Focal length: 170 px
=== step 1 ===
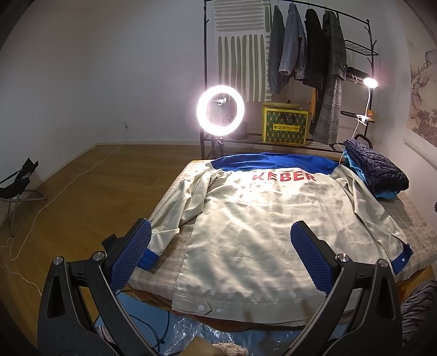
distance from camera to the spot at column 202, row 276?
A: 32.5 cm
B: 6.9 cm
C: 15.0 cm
A
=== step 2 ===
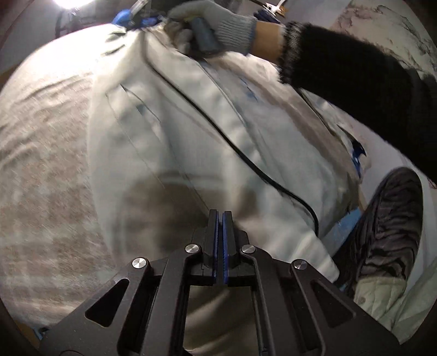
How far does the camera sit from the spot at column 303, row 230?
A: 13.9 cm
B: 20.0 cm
A
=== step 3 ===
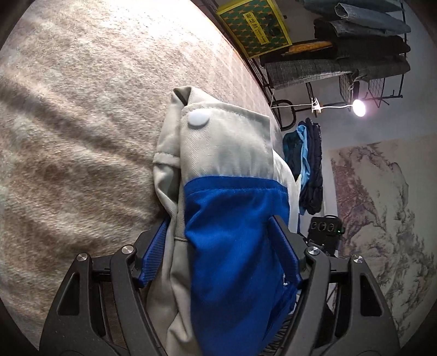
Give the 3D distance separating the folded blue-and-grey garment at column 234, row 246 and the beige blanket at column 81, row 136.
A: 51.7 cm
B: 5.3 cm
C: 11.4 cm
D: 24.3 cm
C
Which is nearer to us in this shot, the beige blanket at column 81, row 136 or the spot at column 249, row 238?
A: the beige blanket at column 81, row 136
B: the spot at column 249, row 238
A
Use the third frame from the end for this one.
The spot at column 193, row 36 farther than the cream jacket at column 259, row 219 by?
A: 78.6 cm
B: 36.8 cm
A
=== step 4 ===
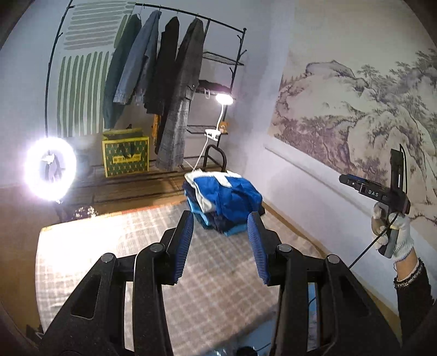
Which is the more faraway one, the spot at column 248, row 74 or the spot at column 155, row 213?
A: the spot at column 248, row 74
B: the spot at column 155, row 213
A
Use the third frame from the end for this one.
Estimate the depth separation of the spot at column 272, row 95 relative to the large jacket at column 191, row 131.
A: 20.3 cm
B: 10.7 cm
B
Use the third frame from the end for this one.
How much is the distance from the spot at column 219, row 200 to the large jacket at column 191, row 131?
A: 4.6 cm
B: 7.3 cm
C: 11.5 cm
B
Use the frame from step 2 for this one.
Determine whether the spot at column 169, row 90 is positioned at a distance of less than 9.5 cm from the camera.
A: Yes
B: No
B
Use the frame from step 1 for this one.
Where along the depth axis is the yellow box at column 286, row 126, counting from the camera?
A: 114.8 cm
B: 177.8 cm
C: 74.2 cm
A
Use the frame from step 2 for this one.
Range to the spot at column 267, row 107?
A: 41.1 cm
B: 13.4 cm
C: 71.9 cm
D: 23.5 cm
D
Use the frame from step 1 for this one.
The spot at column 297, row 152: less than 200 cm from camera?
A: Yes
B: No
A
